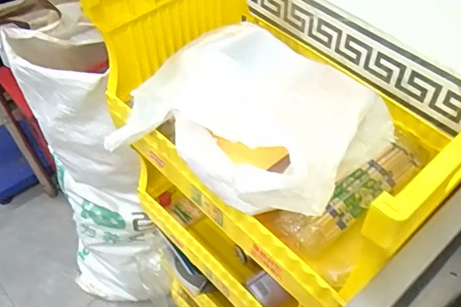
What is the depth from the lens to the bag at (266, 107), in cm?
56.4
